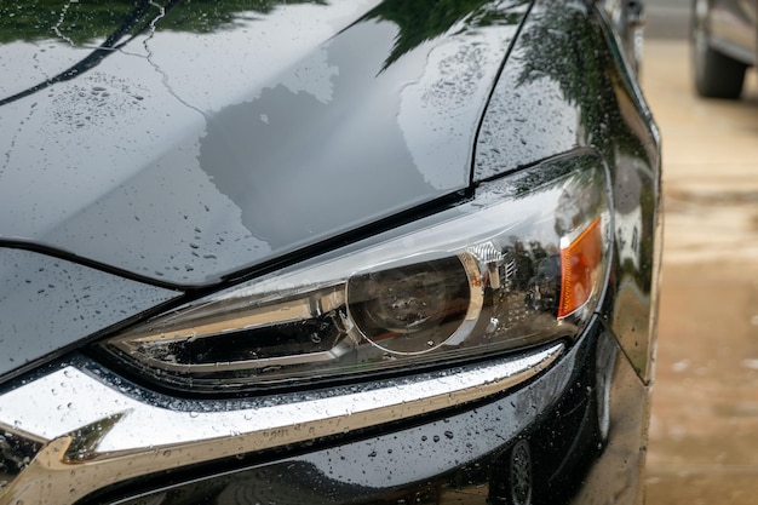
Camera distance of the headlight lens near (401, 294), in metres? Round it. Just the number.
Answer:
1.6
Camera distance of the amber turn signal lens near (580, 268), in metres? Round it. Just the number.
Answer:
1.7
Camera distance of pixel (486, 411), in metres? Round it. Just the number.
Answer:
1.6
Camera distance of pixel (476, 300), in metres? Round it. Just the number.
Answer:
1.6
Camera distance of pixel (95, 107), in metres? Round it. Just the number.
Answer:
1.7
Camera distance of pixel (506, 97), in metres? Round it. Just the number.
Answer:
1.7
